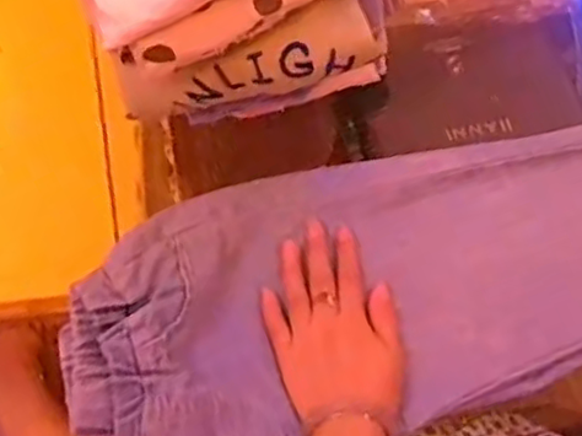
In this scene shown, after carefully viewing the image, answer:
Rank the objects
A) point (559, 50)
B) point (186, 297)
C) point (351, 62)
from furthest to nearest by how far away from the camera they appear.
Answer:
point (559, 50)
point (186, 297)
point (351, 62)

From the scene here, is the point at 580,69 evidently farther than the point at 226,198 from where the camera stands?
Yes

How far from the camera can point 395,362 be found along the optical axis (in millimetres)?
559

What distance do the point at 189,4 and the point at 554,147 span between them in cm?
33.5

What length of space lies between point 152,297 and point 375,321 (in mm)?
162

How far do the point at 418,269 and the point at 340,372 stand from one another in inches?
3.96

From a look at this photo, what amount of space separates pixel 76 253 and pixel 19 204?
0.257 feet

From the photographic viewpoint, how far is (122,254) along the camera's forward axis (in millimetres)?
562

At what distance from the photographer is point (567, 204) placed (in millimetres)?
599

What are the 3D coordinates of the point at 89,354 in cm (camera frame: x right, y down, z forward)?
(-13.9, 9.3, 54.4)

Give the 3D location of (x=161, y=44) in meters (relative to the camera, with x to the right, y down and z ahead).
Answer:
(-0.074, -0.099, 0.436)

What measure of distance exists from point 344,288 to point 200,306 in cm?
10.7

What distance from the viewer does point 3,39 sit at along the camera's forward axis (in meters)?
0.841

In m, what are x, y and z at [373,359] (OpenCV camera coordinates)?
(0.059, 0.100, 0.555)

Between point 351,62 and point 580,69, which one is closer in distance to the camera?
point 351,62

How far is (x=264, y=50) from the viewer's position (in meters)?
0.469

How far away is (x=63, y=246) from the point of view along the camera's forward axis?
2.664 feet

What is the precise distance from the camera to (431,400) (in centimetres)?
55.7

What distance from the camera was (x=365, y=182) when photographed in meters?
0.606

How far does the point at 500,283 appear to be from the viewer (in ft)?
1.935

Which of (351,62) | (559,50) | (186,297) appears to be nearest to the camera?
(351,62)

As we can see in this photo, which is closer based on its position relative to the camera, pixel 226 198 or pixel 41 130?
pixel 226 198

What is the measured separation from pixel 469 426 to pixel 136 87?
1.155ft
